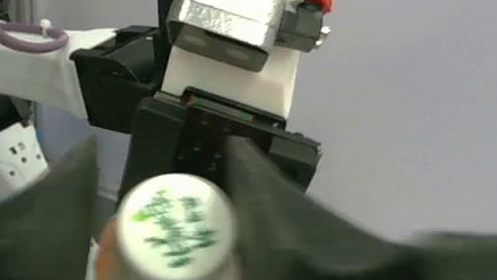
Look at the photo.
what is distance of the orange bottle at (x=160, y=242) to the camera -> roughly 4.5 inches
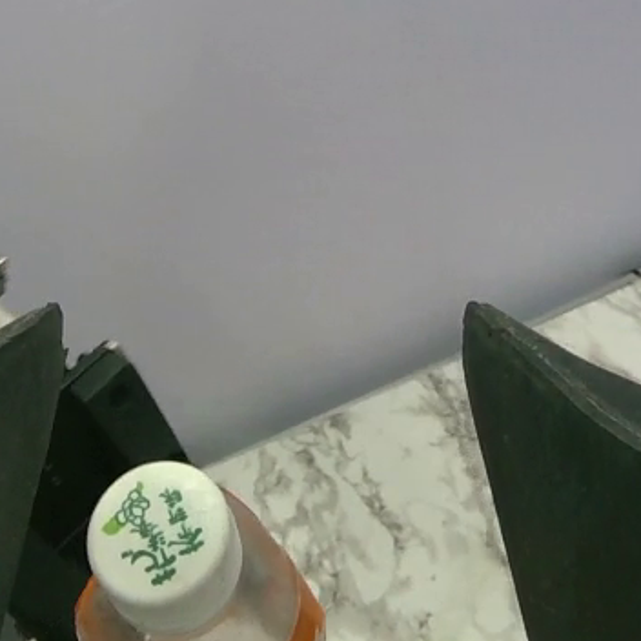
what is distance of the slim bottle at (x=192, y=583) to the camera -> roughly 5.4 inches
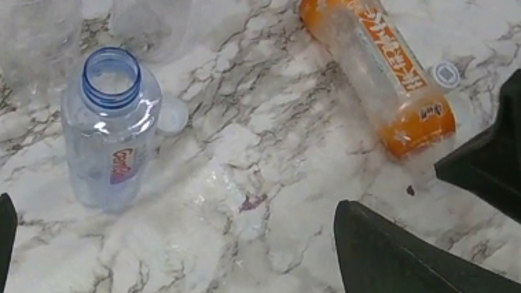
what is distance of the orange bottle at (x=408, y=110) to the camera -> roughly 17.2 inches
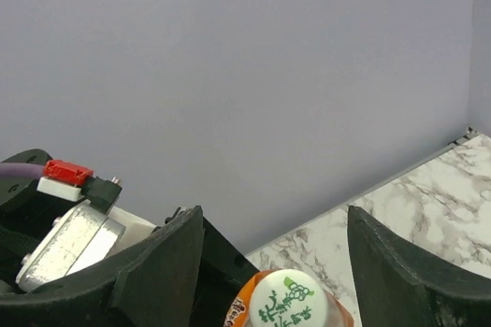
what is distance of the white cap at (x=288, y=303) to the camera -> roughly 5.2 inches
